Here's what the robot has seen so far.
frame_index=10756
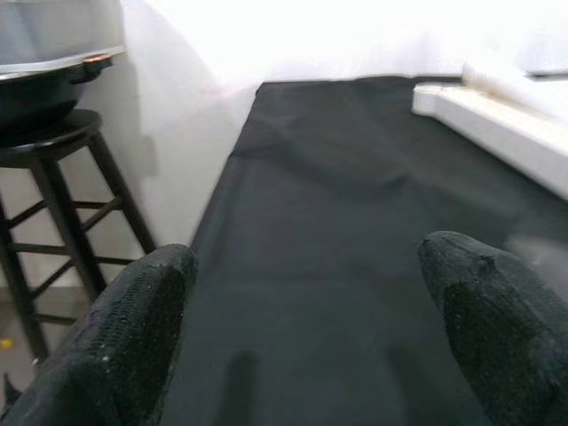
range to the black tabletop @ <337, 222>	29.4 centimetres
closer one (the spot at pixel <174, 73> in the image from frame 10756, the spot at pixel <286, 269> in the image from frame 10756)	The spot at pixel <286, 269> in the image from frame 10756
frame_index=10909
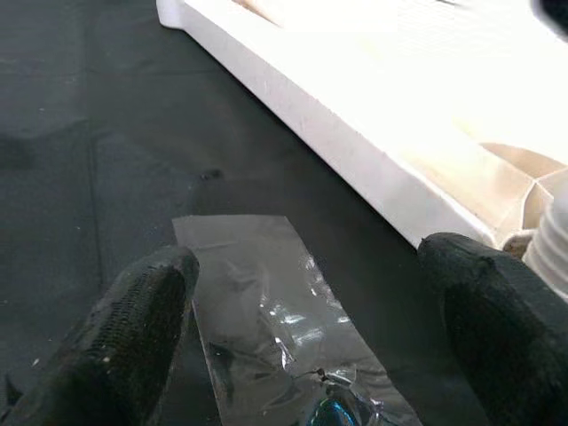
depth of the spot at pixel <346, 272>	16.2 centimetres
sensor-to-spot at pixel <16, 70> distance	27.9 centimetres
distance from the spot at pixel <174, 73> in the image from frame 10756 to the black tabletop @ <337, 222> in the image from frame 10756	69.8 centimetres
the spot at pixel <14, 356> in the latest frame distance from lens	12.3 centimetres
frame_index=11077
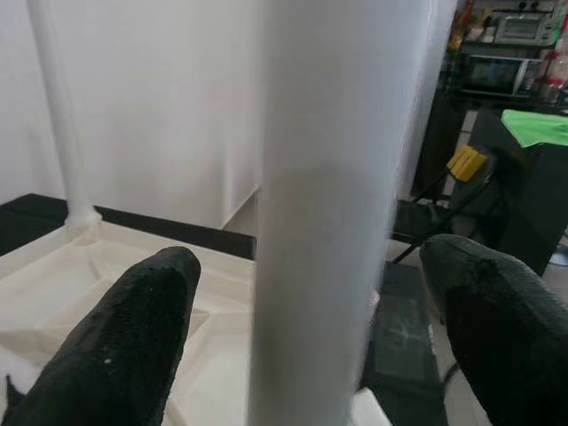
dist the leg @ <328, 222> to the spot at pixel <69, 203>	58.1 centimetres
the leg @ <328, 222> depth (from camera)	6.9 centimetres
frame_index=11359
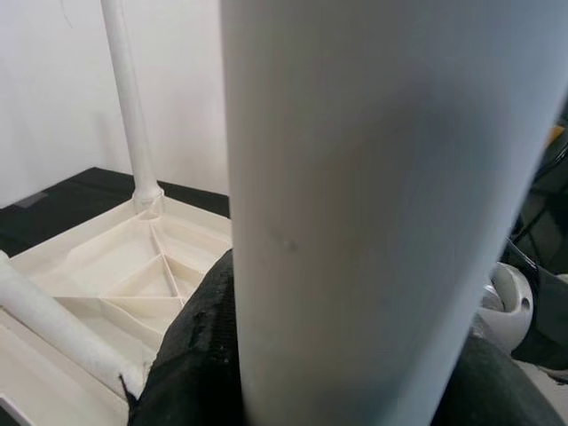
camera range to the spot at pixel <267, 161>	6.5 centimetres
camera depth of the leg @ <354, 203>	6.1 centimetres
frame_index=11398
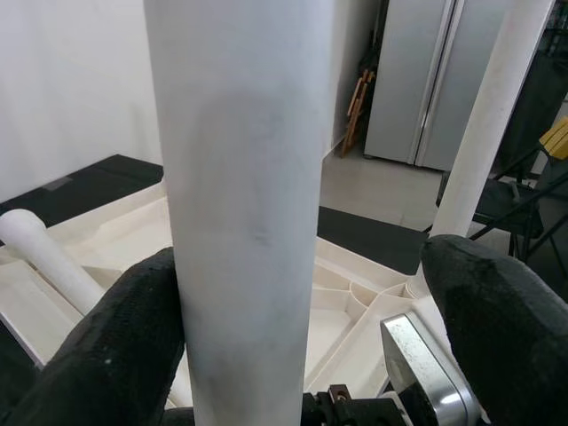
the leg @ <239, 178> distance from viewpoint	6.2 centimetres
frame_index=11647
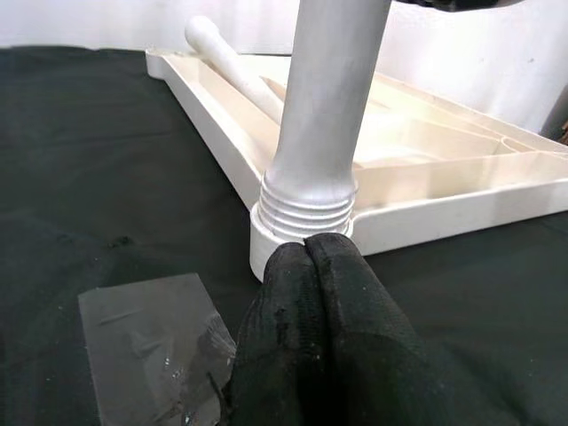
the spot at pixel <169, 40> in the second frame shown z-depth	34.3 centimetres
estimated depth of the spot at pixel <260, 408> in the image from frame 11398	8.5 centimetres
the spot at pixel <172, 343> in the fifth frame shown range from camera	7.5 centimetres
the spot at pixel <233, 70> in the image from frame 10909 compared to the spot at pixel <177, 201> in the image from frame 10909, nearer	The spot at pixel <177, 201> in the image from frame 10909
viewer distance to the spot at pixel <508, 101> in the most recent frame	98.0 centimetres
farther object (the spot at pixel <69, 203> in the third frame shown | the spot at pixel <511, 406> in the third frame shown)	The spot at pixel <69, 203> in the third frame shown
